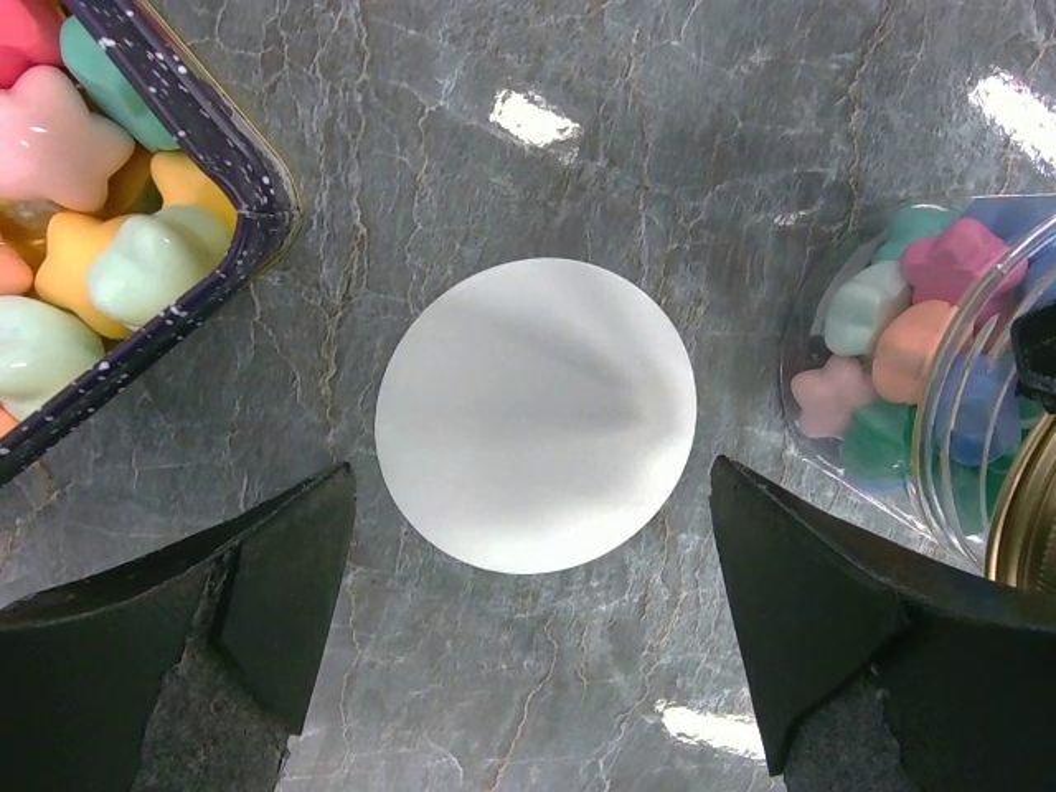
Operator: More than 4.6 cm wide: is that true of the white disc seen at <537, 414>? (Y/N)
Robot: Y
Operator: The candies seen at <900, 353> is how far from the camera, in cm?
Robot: The depth is 14.2 cm.
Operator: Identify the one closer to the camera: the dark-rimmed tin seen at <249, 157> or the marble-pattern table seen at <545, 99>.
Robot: The dark-rimmed tin is closest.
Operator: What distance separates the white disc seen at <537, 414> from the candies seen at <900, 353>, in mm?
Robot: About 83 mm, straight-line.
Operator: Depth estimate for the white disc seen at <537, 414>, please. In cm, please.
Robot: It's roughly 15.9 cm from the lens.
